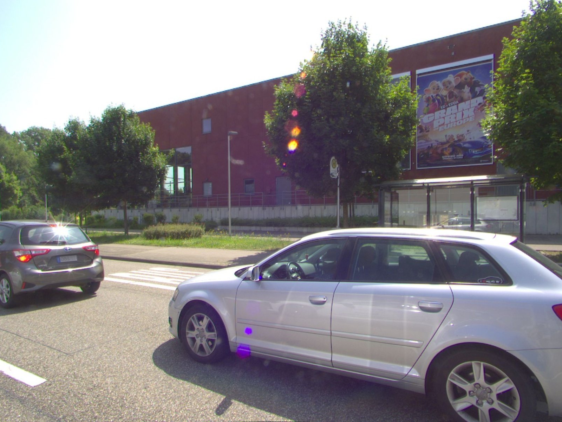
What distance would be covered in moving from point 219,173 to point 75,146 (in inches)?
467

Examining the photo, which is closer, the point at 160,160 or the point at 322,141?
the point at 322,141

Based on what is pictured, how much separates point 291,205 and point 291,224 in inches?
74.1

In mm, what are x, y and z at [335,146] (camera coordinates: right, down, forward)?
(1862, -2132, 11986)

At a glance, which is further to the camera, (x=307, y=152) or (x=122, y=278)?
(x=307, y=152)

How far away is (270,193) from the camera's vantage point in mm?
29258

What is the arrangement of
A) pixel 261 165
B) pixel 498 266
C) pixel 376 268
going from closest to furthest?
pixel 498 266 → pixel 376 268 → pixel 261 165

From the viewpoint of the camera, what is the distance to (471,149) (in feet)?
72.3

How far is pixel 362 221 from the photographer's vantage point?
22511mm

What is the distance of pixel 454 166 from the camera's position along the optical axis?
22514 millimetres

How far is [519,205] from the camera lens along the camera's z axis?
11539 mm

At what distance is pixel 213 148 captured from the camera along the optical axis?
3248 centimetres

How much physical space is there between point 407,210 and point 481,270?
67.7ft

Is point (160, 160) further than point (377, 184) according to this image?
Yes

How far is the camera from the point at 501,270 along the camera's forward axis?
2538 mm

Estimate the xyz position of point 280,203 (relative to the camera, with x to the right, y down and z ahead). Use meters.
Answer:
(-0.03, -0.60, 28.96)

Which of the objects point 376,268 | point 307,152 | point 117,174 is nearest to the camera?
point 376,268

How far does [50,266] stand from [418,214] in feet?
67.1

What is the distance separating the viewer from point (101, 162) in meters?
20.4

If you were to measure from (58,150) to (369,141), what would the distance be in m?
21.8

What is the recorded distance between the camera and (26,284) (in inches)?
227

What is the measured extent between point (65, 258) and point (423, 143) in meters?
22.4

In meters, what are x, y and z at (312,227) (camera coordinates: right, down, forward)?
(2.16, 1.09, 24.08)
